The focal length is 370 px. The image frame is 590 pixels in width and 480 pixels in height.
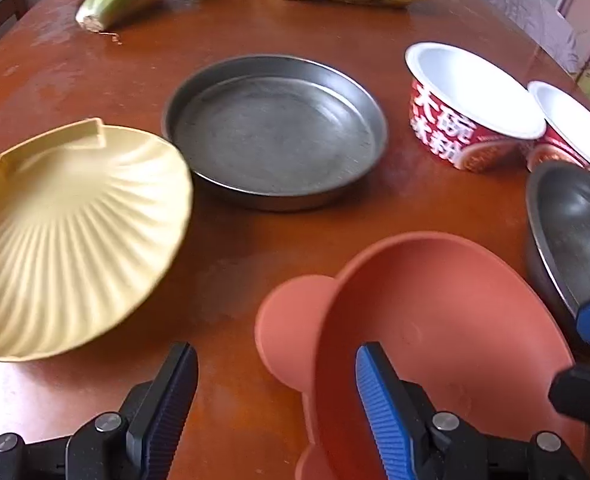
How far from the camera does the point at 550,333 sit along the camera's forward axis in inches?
5.84

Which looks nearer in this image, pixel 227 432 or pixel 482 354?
pixel 227 432

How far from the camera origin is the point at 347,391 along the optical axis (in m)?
0.133

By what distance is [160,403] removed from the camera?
0.080 metres

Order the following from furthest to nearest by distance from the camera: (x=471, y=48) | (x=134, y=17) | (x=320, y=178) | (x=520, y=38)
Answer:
(x=520, y=38) > (x=471, y=48) > (x=134, y=17) > (x=320, y=178)

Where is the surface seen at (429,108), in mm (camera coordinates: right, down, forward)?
(88, -86, 218)

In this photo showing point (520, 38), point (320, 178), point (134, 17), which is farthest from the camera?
point (520, 38)

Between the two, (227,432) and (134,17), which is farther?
(134,17)

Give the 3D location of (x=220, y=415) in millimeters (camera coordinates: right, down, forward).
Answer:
(-31, 74, 140)

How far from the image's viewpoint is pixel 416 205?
8.46 inches

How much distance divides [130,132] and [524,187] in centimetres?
27.7

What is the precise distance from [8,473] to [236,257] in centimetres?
14.4

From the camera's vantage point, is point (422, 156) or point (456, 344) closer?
point (456, 344)

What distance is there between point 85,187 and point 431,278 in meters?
0.195

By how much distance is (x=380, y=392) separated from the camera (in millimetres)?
90

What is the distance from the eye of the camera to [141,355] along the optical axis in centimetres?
14.9

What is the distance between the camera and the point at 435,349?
15.8 cm

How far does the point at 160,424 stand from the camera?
0.245 feet

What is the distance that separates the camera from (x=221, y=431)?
13.6cm

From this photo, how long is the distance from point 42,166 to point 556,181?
0.330 m

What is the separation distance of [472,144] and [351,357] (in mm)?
159

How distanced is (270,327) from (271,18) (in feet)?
1.123

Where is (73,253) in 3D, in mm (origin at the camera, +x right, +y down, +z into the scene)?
(-113, 6, 164)
